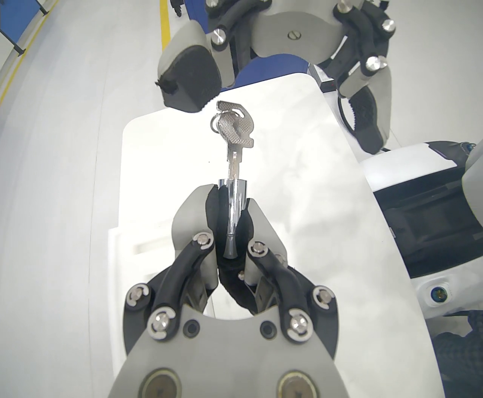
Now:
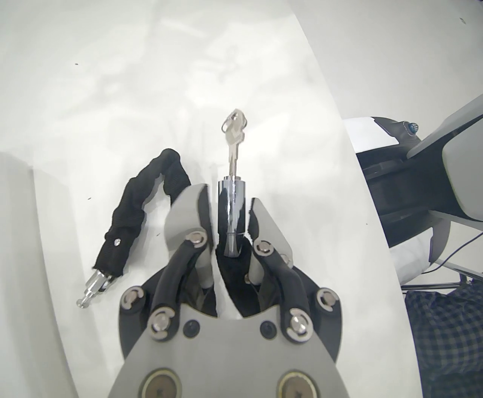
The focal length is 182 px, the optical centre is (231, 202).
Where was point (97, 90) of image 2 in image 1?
[220, 174]
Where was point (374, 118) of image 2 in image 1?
[429, 143]
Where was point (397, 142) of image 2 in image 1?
[454, 165]
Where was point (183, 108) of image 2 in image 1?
[261, 179]
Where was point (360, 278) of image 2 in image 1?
[375, 276]
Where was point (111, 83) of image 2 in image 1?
[226, 170]
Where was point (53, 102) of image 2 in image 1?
[201, 182]
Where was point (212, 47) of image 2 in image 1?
[274, 140]
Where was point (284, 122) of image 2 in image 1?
[320, 179]
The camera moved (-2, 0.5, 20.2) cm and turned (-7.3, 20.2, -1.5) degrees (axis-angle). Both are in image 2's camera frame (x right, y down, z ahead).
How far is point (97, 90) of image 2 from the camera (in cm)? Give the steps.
Match in image 1: (220, 174)
Lens distortion: too large to triangulate
Estimated depth ~ 20.3 cm
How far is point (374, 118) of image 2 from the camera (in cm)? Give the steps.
Match in image 1: (429, 143)
Lens distortion: too large to triangulate
Estimated depth ~ 65.8 cm
